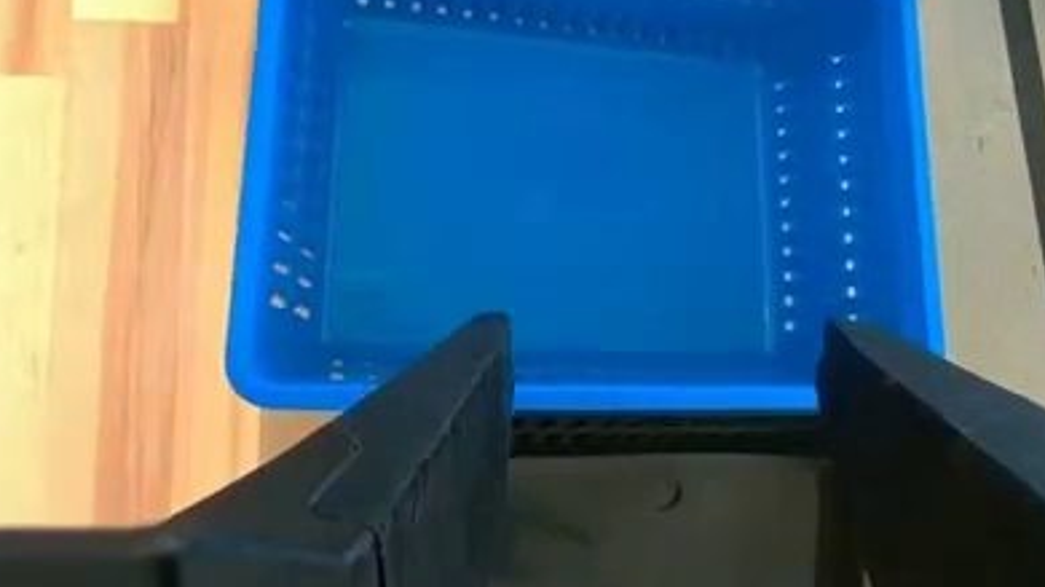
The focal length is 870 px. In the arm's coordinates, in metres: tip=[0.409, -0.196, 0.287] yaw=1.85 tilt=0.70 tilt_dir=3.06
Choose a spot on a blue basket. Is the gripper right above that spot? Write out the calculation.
Blue basket: pixel (722, 132)
Where the gripper would land: (543, 383)
Error right in the picture ≈ 0.069 m
Error up in the picture ≈ 0.082 m
Picture right, in the arm's axes = (cos(yaw), sin(yaw)) = (cos(1.85), sin(1.85)) = (-0.276, 0.961)
Picture up, in the arm's axes = (-sin(yaw), cos(yaw)) = (-0.961, -0.276)
Move = error right · picture right + error up · picture up = 0.069 · (-0.276, 0.961) + 0.082 · (-0.961, -0.276) = (-0.098, 0.044) m
Goal = tip + move = (0.409, -0.196) + (-0.098, 0.044) = (0.311, -0.152) m
Length of the move = √((-0.098)² + 0.044²) = 0.107 m
Lined up (within 0.02 m)? 0.107 ≥ 0.02, so no
